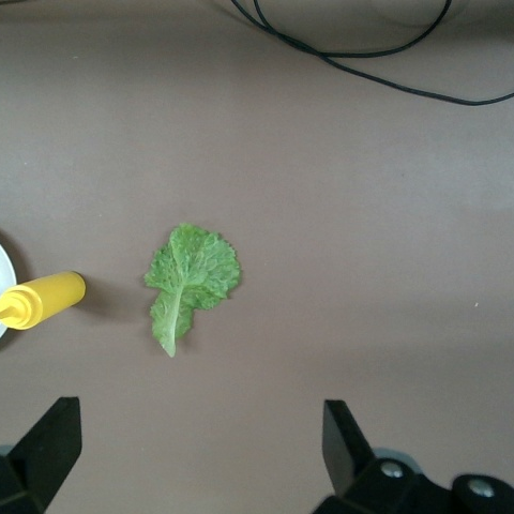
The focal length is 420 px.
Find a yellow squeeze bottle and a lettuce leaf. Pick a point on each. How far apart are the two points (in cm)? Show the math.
Yellow squeeze bottle: at (27, 304), depth: about 42.3 cm
Lettuce leaf: at (195, 268), depth: about 55.4 cm
Gap in the image plane: about 16.5 cm
Depth gap = 55.4 - 42.3 = 13.1 cm
Distance = sqrt(gap in the image plane^2 + depth gap^2) = sqrt(16.5^2 + 13.1^2) = 21.1 cm
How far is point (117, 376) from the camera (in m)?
0.583
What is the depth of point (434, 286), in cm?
57.1
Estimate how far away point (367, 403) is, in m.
0.582
